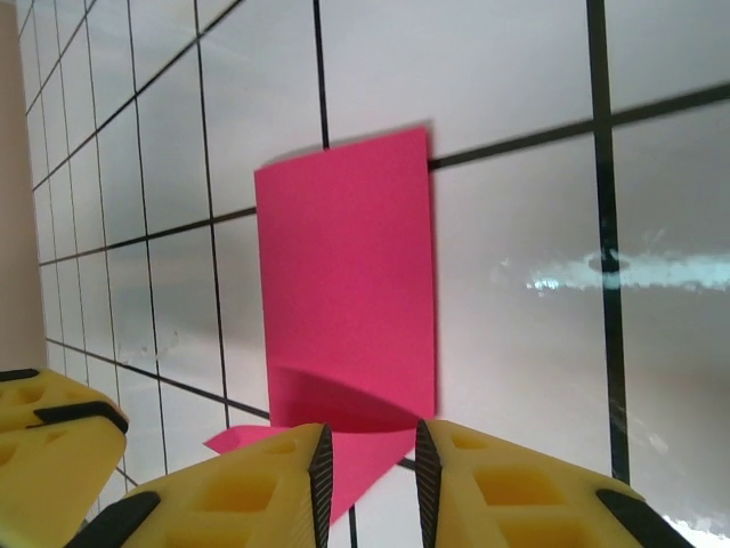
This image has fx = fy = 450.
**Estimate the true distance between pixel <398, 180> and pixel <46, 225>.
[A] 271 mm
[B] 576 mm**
[B] 576 mm

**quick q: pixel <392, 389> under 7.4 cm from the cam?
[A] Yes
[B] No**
[B] No

